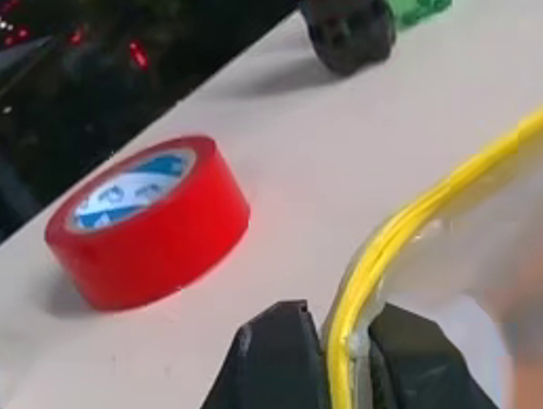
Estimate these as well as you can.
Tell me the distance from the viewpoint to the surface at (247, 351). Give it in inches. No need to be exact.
3
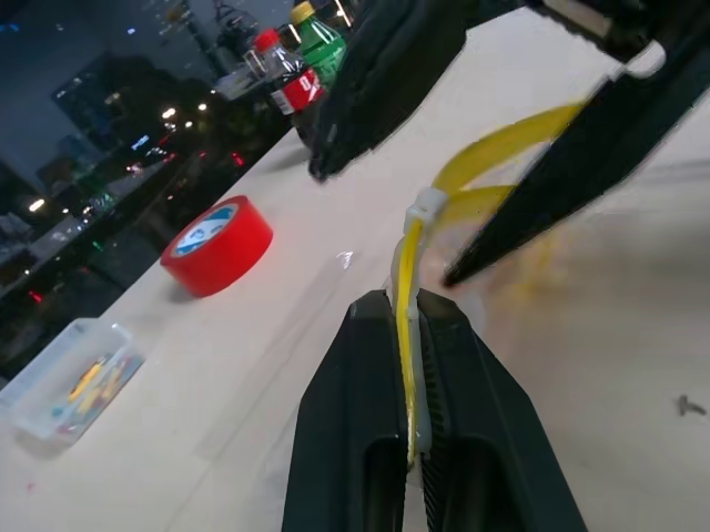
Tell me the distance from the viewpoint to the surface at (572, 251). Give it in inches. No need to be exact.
8
